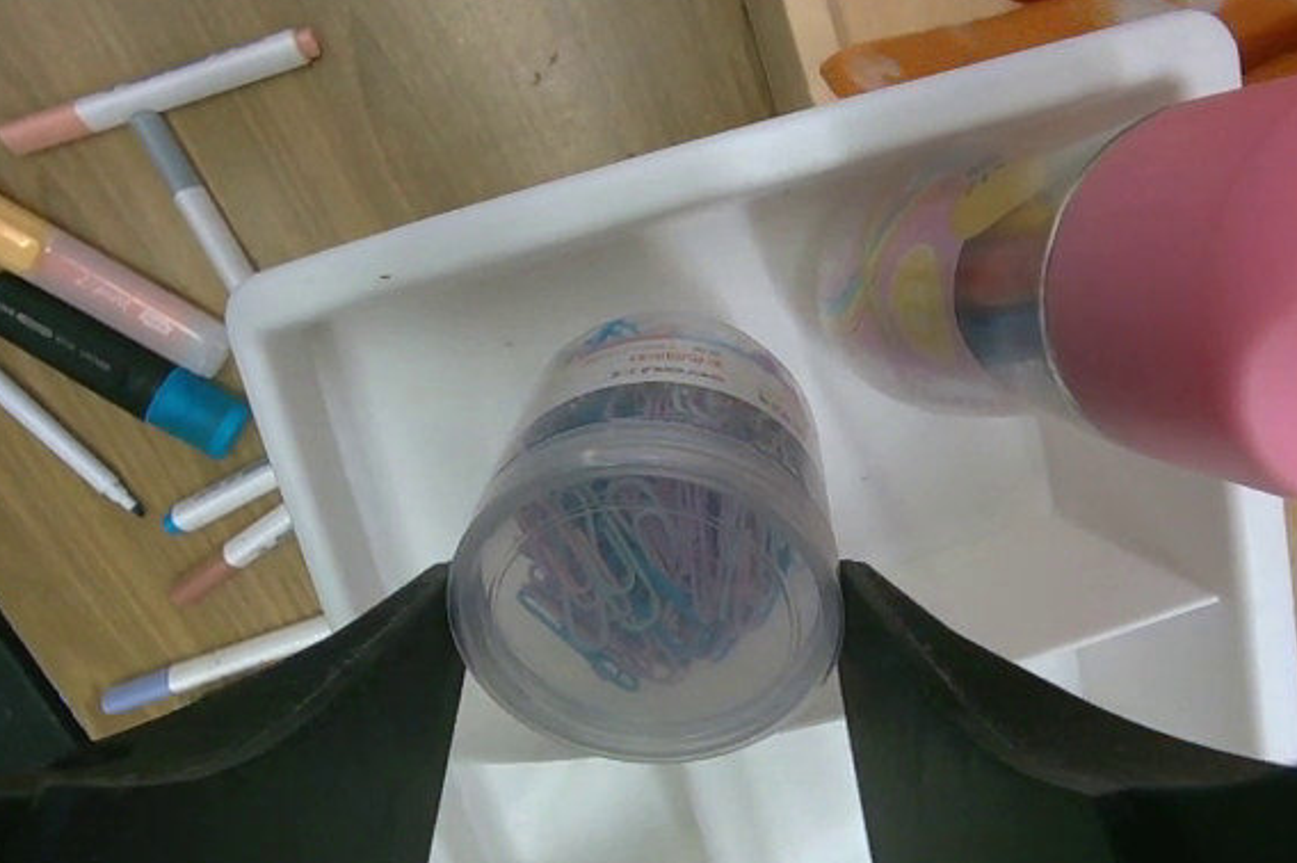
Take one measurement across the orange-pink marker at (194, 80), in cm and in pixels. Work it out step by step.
Real size ≈ 12.3 cm
Endpoints: (4, 143), (316, 40)
Size in the image = √((316 − 4)² + (143 − 40)²) = 329 px
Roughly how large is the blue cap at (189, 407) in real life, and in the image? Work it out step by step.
Real size ≈ 3.5 cm
Endpoints: (158, 391), (239, 433)
Size in the image = √((239 − 158)² + (433 − 391)²) = 91 px
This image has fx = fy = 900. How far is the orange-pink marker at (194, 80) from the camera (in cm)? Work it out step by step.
Distance = focal length × real size / size in the image = 900 × 12.3 / 329 = 33.6 cm
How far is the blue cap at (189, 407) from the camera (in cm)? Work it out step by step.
Distance = focal length × real size / size in the image = 900 × 3.5 / 91 = 34.6 cm
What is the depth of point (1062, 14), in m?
0.180
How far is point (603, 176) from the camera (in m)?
0.131
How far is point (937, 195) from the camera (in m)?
0.140
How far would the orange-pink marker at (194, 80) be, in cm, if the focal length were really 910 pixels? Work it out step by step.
Distance = focal length × real size / size in the image = 910 × 12.3 / 329 = 34.0 cm
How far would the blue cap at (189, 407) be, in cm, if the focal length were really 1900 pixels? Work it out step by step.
Distance = focal length × real size / size in the image = 1900 × 3.5 / 91 = 73.1 cm
